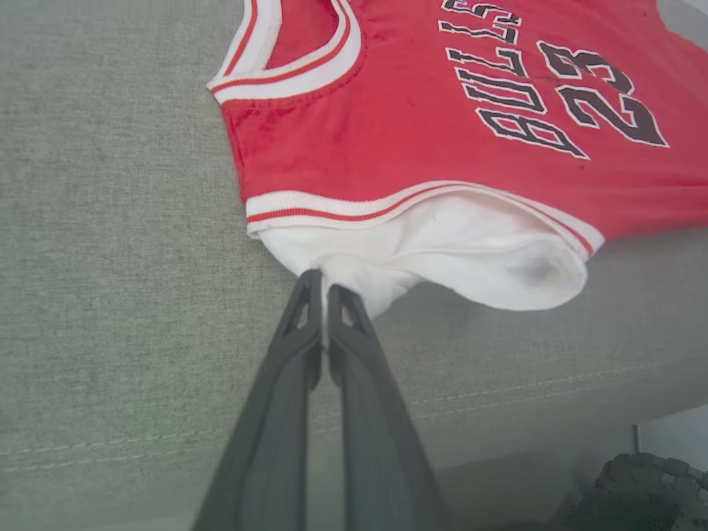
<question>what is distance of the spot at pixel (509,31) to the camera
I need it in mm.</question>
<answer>270</answer>
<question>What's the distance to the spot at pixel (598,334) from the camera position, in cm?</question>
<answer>20.6</answer>
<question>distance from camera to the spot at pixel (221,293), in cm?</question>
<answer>15.7</answer>
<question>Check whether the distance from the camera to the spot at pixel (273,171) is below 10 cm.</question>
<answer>no</answer>
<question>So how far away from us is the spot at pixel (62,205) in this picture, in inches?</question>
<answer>5.9</answer>
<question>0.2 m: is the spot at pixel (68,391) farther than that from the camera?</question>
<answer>no</answer>
